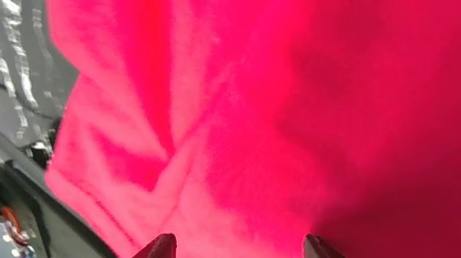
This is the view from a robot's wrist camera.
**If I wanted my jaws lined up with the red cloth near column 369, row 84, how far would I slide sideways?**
35 mm to the right

